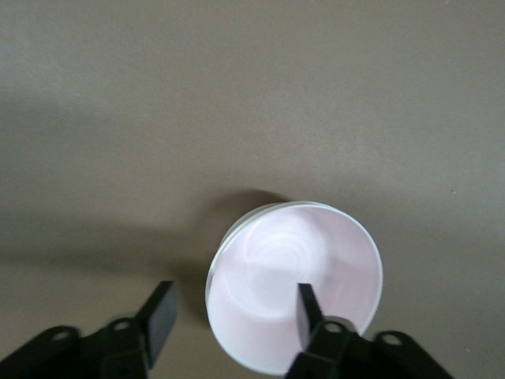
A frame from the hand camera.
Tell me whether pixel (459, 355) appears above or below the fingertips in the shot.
below
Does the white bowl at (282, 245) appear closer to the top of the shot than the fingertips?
yes
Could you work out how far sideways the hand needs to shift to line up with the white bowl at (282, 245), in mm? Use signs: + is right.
+30
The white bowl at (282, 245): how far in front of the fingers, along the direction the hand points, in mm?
60
